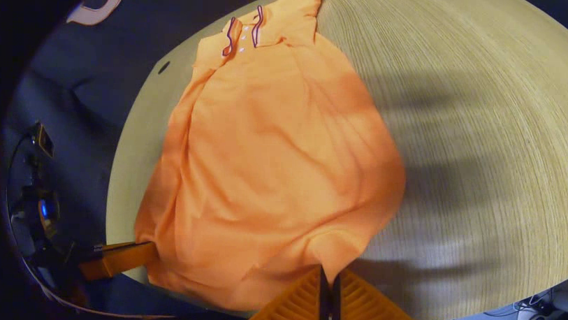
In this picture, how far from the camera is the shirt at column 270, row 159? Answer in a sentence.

The estimated depth of the shirt at column 270, row 159 from the camera is 7.6 inches.

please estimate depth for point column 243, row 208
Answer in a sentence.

Along the camera's viewing axis, point column 243, row 208 is 7.3 inches out.

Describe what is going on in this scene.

An orange garment with dark-edged trim near its neckline is laid out on a light wood-grain surface. Orange gripper fingers reach in at the bottom edge of the view, close to the fabric, and another orange-tipped device is at the lower left. The area beyond the surface is mostly dark.

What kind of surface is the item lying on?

A light wood-grain tabletop

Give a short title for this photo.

Gripper handling an orange garment

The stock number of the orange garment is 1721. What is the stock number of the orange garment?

The orange garment's stock number is 1721.

